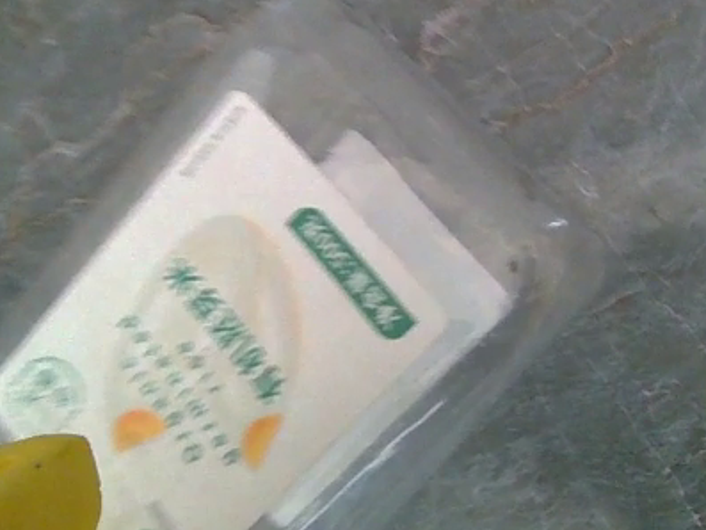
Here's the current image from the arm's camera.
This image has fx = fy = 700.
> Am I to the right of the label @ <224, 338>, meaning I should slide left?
yes
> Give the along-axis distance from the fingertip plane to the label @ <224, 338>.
37 millimetres
